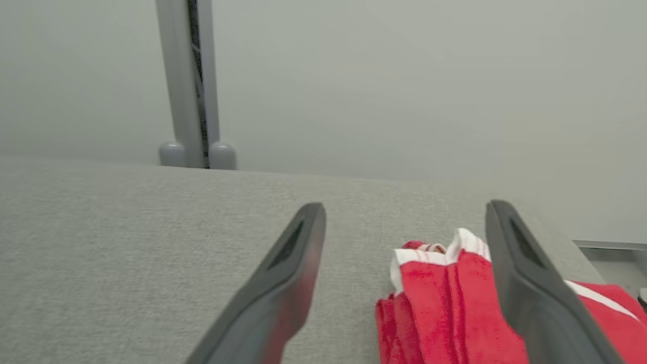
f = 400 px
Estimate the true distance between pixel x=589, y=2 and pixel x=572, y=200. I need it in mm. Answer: Approximately 384 mm.
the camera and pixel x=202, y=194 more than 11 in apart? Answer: yes
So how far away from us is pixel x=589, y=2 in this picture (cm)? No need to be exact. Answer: Estimated at 50 cm.
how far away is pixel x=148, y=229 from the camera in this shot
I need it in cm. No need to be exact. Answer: 31 cm, roughly.
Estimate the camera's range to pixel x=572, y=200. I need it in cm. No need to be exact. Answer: 72 cm, roughly.
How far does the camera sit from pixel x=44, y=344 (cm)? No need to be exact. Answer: About 23 cm from the camera.
